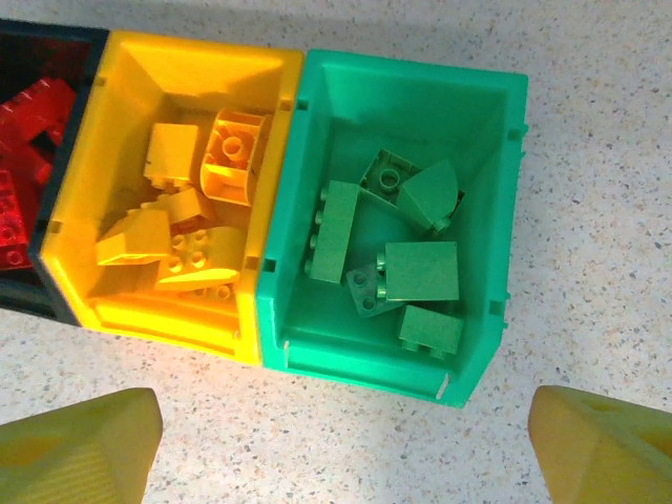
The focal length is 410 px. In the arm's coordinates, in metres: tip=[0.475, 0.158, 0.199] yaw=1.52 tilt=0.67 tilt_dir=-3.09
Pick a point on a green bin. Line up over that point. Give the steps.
Green bin: pixel (414, 89)
Where the gripper would land: (363, 369)
Offset right in the picture ≈ 0.032 m
Offset up in the picture ≈ 0.152 m
Picture right, in the arm's axes = (cos(yaw), sin(yaw)) = (cos(1.52), sin(1.52)) = (0.051, 0.999)
Picture up, in the arm's axes = (-sin(yaw), cos(yaw)) = (-0.999, 0.051)
Move = offset right · picture right + offset up · picture up = 0.032 · (0.051, 0.999) + 0.152 · (-0.999, 0.051) = (-0.150, 0.040) m
Goal = tip + move = (0.475, 0.158) + (-0.150, 0.040) = (0.325, 0.198) m
Distance to move = √((-0.150)² + 0.040²) = 0.155 m
Already lined up (within 0.02 m)? 0.155 ≥ 0.02, so no
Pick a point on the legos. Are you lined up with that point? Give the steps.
Legos: pixel (420, 271)
Where the gripper would land: (363, 369)
Offset right in the picture ≈ 0.032 m
Offset up in the picture ≈ 0.052 m
Picture right, in the arm's axes = (cos(yaw), sin(yaw)) = (cos(1.52), sin(1.52)) = (0.051, 0.999)
Picture up, in the arm's axes = (-sin(yaw), cos(yaw)) = (-0.999, 0.051)
Move = offset right · picture right + offset up · picture up = 0.032 · (0.051, 0.999) + 0.052 · (-0.999, 0.051) = (-0.050, 0.035) m
Goal = tip + move = (0.475, 0.158) + (-0.050, 0.035) = (0.425, 0.193) m
Distance to move = √((-0.050)² + 0.035²) = 0.061 m
Lined up (within 0.02 m)? 0.061 ≥ 0.02, so no
